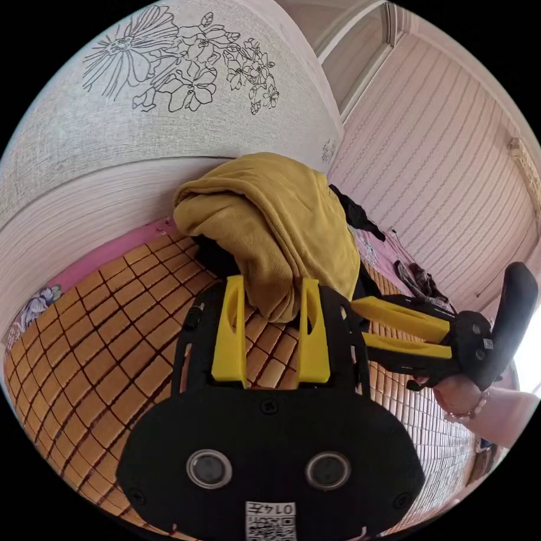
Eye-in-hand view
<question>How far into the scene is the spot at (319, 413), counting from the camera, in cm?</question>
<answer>About 4.1 centimetres.</answer>
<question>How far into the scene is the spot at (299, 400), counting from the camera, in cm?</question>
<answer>About 4.6 centimetres.</answer>
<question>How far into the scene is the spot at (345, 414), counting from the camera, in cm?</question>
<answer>About 3.9 centimetres.</answer>
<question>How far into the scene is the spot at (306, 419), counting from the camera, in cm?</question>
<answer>About 4.0 centimetres.</answer>
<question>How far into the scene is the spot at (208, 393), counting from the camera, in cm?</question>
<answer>About 4.7 centimetres.</answer>
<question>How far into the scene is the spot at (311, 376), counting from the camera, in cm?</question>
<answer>About 5.9 centimetres.</answer>
